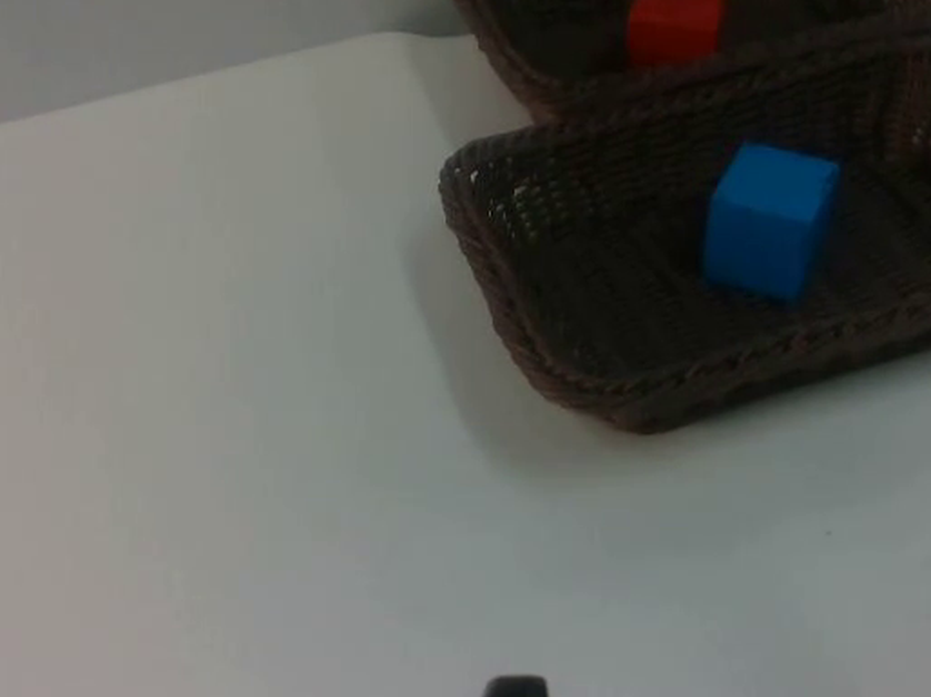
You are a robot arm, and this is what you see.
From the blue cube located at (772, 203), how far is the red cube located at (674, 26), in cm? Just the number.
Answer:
15.7
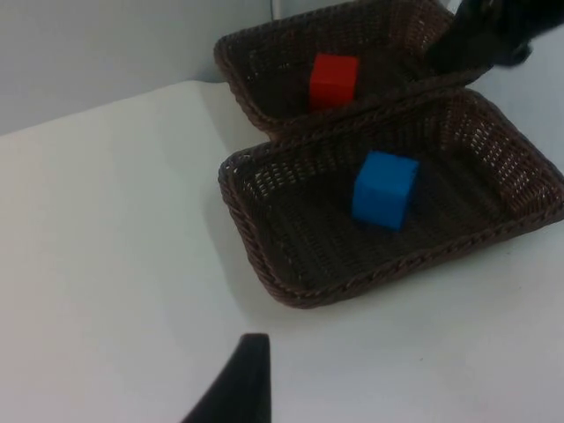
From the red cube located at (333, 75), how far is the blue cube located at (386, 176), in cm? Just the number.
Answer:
15.9
